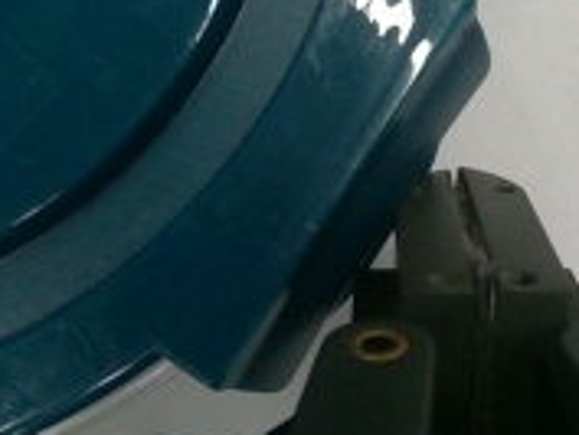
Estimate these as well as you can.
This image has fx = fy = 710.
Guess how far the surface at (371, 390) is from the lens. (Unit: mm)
65
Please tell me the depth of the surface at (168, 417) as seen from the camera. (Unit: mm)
137
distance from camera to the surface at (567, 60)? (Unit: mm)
140
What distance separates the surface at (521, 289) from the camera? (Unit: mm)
76
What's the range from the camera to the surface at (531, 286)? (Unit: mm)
77
